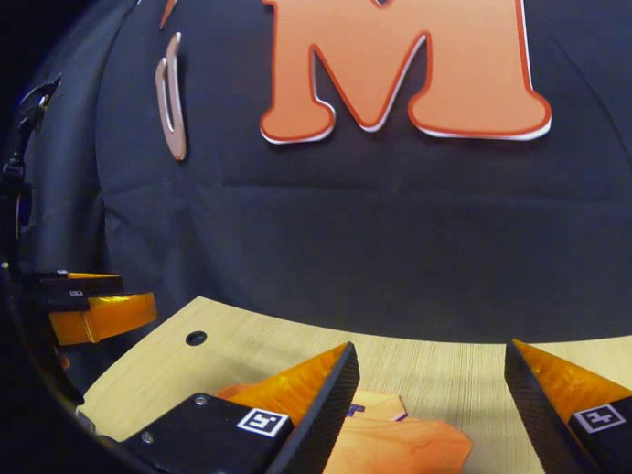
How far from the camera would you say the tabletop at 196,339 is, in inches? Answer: Depth: 22.6 inches.
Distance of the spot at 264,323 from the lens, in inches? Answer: Approximately 23.9 inches.
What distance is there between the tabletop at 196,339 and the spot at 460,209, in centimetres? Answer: roughly 58.9 centimetres
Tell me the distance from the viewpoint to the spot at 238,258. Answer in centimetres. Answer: It's about 56.9 centimetres away.
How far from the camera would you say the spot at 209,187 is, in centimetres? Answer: That's 50.4 centimetres.
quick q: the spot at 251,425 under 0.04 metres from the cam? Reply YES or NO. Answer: NO.
